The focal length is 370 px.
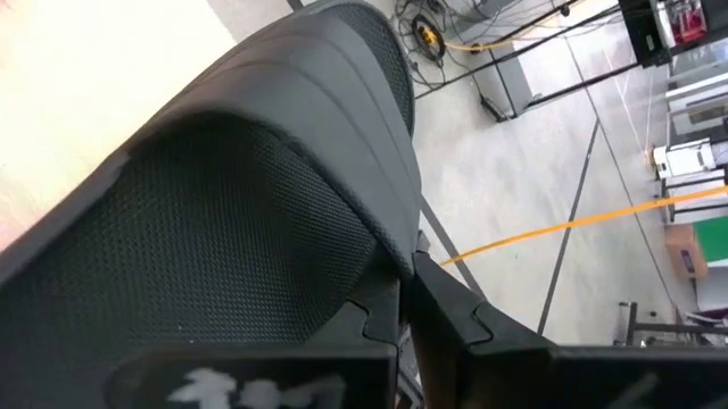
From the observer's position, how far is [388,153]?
0.112 m

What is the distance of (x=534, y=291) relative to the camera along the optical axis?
2394mm

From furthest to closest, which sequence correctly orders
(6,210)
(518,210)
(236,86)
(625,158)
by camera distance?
1. (625,158)
2. (518,210)
3. (6,210)
4. (236,86)

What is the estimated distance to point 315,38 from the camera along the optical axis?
0.106 m

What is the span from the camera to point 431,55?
7.105 feet

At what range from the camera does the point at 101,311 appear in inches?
4.08

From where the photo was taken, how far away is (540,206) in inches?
108.65

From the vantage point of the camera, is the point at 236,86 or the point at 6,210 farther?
the point at 6,210

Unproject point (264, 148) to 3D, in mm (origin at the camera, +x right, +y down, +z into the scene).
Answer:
(-34, -19, 122)

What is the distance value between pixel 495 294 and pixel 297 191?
216.9 cm

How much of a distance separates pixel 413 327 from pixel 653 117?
22.889 feet

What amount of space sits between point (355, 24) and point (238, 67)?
0.066 metres

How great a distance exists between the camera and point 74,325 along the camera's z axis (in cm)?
10.0

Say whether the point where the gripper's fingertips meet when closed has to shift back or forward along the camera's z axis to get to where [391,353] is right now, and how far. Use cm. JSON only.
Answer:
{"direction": "back", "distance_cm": 7.3}

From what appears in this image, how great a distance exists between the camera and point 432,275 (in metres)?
0.088

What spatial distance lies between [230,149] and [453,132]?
2.173 meters

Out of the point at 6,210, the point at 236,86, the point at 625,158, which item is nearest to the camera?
the point at 236,86

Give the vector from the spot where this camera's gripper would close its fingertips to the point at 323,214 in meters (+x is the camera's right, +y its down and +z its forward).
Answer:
(-0.026, -0.016, 0.029)

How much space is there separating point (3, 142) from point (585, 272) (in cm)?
355.1

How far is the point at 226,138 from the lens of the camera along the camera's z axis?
114 mm

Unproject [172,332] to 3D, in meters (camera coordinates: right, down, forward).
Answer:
(-0.061, 0.040, 0.115)

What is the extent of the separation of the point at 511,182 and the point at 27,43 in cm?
263.9

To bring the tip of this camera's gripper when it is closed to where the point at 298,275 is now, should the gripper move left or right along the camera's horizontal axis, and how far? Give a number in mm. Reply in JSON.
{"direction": "left", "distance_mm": 36}

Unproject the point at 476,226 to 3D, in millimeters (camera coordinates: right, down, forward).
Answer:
(644, 118, 2142)

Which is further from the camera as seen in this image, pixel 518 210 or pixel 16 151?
pixel 518 210

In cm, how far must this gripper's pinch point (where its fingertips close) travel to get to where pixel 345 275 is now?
3.9
